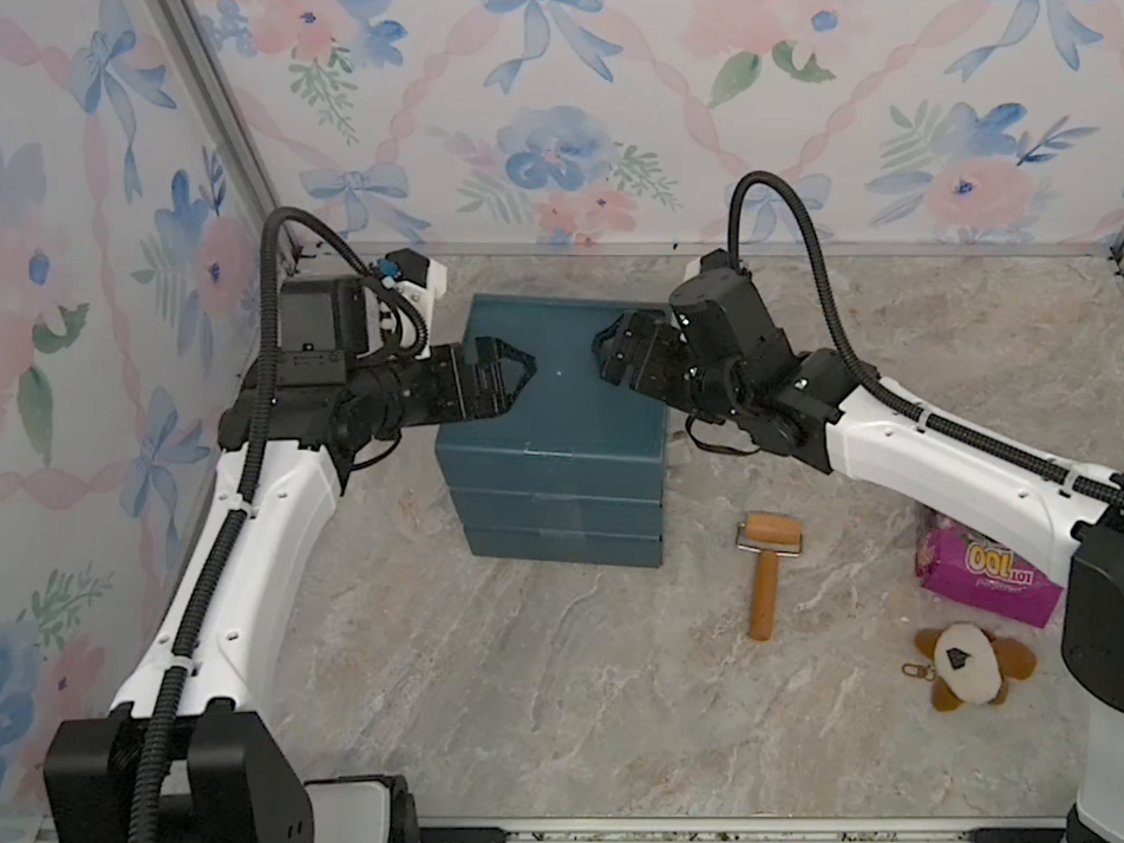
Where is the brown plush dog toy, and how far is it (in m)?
(969, 667), 0.842 m
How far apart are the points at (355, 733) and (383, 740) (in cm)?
2.7
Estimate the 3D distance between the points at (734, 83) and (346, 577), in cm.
72.2
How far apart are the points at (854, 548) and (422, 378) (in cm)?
51.3
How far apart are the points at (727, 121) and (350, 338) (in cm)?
63.0
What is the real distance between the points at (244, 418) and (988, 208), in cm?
101.0
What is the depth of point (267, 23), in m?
1.00
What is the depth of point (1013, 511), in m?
0.53
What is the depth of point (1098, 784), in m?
0.63
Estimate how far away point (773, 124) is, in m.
1.12
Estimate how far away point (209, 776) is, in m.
0.40
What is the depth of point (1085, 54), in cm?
104.6
